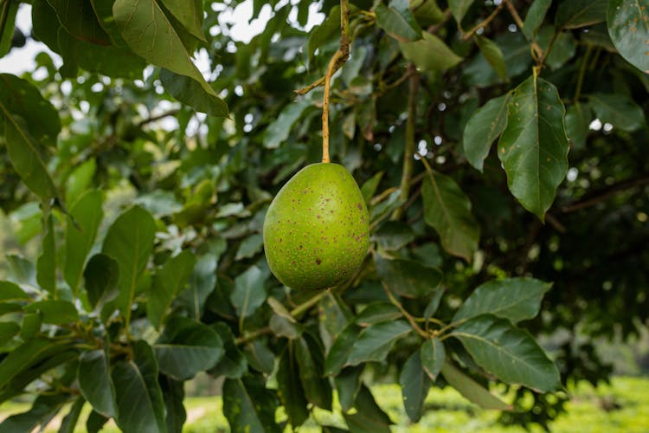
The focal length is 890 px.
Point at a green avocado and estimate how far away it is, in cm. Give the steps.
Pixel: (317, 229)
Edges: (301, 288), (333, 164)
Apparent size = sqrt((333 - 301)**2 + (288 - 164)**2) = 128 px
Real size ~ 11.5 cm
Distance from the camera = focal length * real size / apparent size = 890 * 11.5 / 128 = 80.0 cm
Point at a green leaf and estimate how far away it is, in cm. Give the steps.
Pixel: (534, 145)
Edges: (534, 76), (536, 215)
Apparent size = sqrt((536 - 534)**2 + (215 - 76)**2) = 139 px
Real size ~ 13.6 cm
Distance from the camera = focal length * real size / apparent size = 890 * 13.6 / 139 = 87.1 cm
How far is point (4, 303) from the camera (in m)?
1.028
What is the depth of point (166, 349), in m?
1.081
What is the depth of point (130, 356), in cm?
109.7
